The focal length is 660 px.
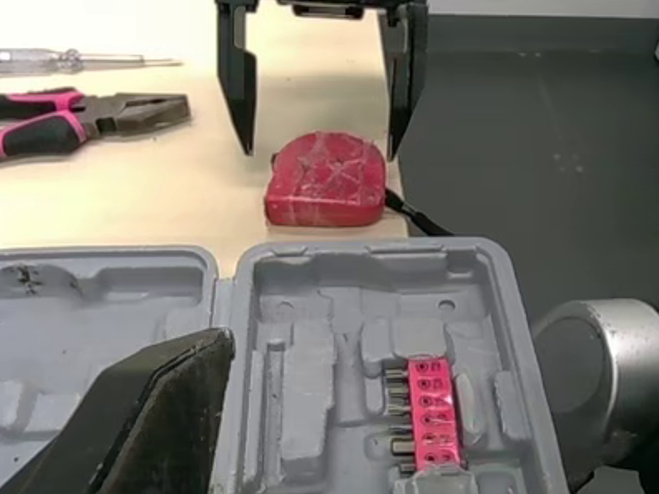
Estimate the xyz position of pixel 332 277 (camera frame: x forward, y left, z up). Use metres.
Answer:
(0.295, -0.002, -0.014)

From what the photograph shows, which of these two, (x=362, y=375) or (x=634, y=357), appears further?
(x=634, y=357)

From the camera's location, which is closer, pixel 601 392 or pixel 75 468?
pixel 75 468

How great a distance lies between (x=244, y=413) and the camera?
9.34 inches

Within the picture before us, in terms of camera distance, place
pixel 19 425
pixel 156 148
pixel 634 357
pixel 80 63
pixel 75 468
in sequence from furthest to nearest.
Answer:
pixel 80 63
pixel 156 148
pixel 634 357
pixel 19 425
pixel 75 468

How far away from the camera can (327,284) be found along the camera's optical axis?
296 mm

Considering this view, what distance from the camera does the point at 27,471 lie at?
6.4 centimetres

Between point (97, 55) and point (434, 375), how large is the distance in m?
0.316

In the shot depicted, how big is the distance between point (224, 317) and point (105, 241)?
0.311 ft

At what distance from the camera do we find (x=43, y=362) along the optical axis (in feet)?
0.897

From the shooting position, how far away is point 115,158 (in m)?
0.374

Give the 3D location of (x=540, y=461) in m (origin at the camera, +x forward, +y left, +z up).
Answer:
(0.218, -0.074, -0.075)

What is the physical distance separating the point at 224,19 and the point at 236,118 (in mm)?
47

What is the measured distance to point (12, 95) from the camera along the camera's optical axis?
15.44 inches

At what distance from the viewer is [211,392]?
9.3 cm

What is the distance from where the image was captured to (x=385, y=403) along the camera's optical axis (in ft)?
0.818

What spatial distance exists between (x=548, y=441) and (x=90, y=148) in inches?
11.38

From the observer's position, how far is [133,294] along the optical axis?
11.58 inches

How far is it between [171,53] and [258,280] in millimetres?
221

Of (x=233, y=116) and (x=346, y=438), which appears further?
(x=233, y=116)

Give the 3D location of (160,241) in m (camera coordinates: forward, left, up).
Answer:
(0.328, 0.080, 0.002)

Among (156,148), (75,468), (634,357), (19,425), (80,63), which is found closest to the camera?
(75,468)

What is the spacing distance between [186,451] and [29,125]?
33.4 cm
